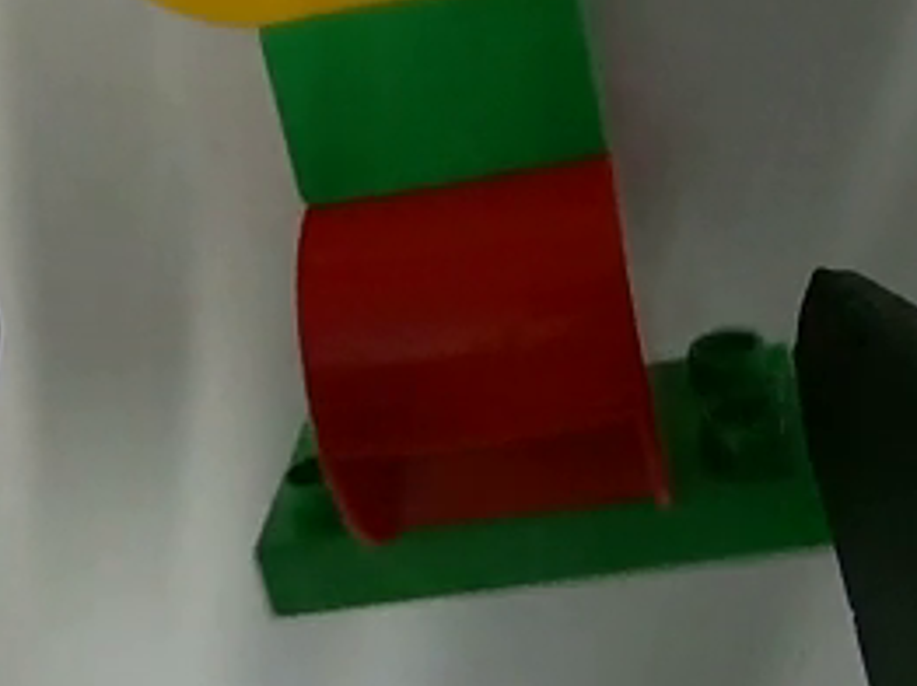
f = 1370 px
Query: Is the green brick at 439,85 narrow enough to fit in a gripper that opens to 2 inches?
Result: Yes
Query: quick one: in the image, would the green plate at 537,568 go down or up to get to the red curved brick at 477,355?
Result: Up
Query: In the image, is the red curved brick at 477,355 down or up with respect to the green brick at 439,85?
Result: Down
